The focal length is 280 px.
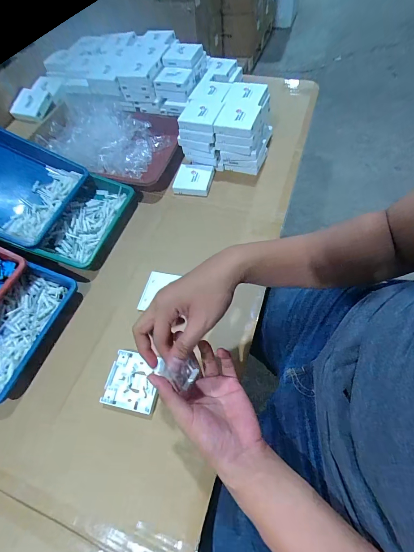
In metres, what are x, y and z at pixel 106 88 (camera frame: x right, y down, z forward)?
(-0.255, -0.476, 0.701)

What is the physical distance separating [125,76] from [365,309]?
2.404ft

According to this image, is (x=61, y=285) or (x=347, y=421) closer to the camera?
(x=347, y=421)

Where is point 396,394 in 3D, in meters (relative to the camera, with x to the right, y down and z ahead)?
(0.164, 0.103, 0.239)

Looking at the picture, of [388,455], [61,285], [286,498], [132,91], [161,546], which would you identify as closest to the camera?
[388,455]

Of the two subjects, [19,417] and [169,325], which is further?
[19,417]

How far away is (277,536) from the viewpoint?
26.2 cm

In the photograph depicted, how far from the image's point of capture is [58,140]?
0.688m

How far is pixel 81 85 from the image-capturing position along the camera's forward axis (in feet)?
2.330

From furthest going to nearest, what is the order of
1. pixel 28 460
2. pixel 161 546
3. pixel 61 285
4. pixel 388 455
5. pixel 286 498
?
pixel 61 285
pixel 28 460
pixel 161 546
pixel 286 498
pixel 388 455

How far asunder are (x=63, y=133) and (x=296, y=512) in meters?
0.847

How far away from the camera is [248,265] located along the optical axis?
0.321 metres

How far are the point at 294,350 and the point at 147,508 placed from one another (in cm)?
30.0

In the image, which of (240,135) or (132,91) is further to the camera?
(132,91)

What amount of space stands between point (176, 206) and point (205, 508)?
1.846 feet

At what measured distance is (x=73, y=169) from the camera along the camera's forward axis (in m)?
0.633

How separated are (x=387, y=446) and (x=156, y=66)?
864 millimetres

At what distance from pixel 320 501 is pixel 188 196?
0.589 metres

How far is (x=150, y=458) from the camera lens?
0.408 metres

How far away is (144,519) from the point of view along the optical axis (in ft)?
1.227

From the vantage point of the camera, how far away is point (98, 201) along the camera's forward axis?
2.114 ft

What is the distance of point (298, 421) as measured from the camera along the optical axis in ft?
1.169

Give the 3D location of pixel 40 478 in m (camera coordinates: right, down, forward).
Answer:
(-0.246, 0.299, 0.409)
